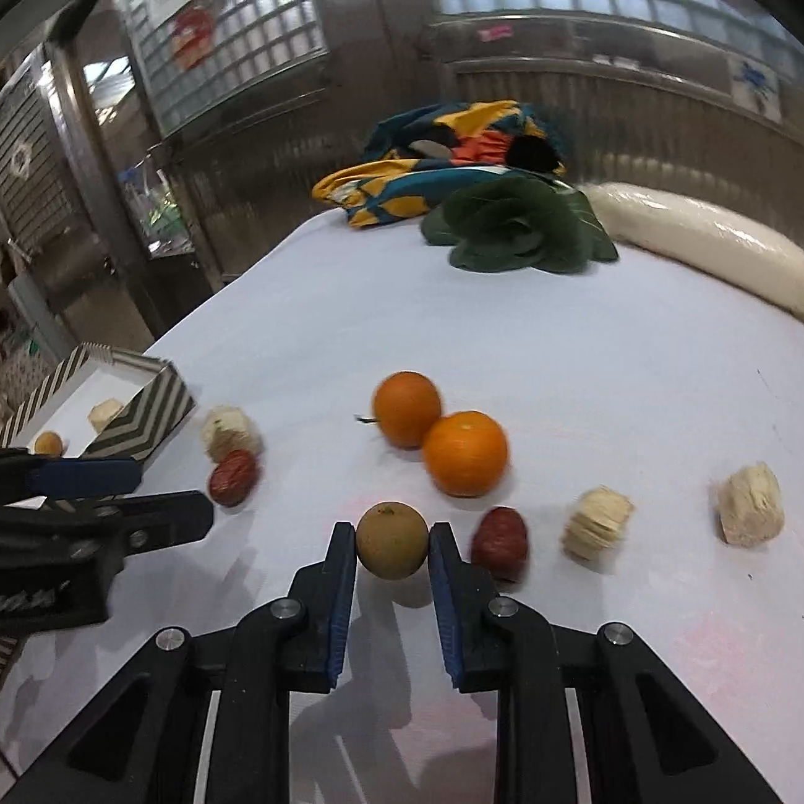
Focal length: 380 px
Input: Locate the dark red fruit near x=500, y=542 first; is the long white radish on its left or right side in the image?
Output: right
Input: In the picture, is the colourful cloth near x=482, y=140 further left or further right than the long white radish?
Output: left
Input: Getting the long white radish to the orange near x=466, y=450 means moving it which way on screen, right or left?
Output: left
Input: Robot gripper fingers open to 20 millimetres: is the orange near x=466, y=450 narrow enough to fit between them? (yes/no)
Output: no
